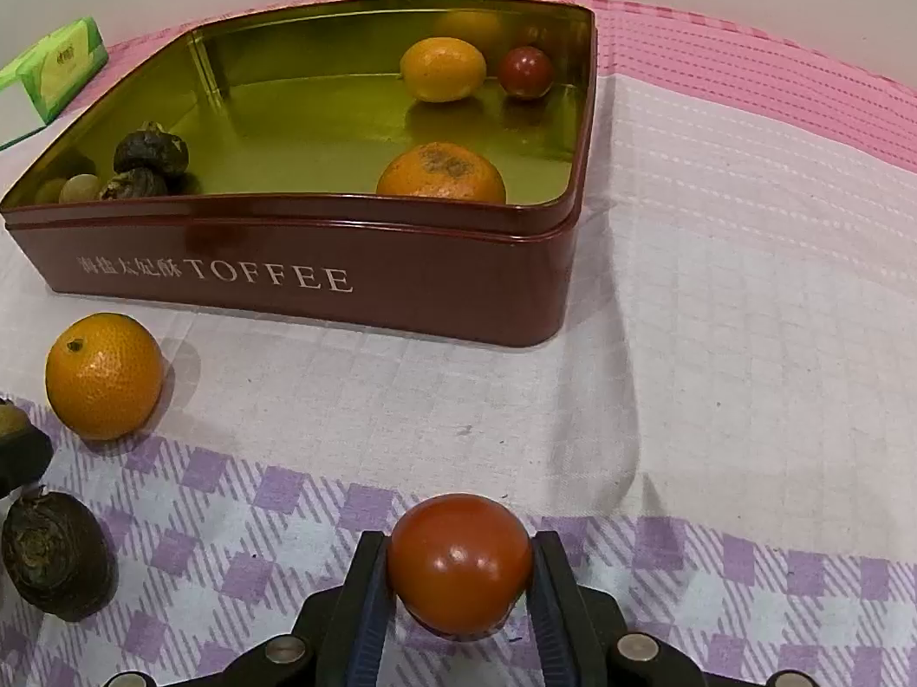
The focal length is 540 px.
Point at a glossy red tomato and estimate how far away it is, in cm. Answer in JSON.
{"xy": [458, 552], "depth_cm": 10.2}
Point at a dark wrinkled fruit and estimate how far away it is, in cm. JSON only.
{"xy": [54, 548], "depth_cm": 11.1}
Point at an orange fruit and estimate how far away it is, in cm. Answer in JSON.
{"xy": [107, 360], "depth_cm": 13.1}
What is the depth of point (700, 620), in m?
0.107
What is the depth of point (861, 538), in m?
0.122
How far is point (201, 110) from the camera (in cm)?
25.9
